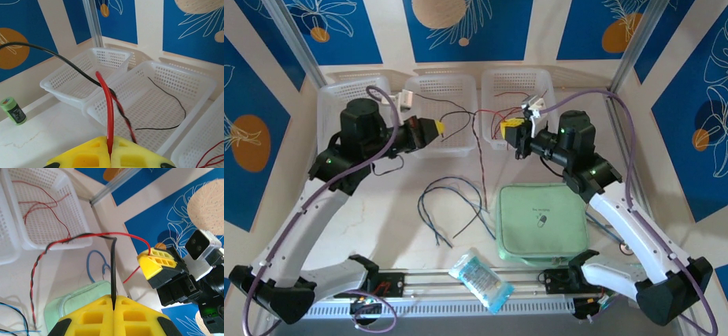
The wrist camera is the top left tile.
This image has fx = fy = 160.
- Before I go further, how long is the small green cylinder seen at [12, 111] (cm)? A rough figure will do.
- 11cm
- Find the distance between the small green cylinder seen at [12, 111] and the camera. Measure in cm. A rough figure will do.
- 59cm
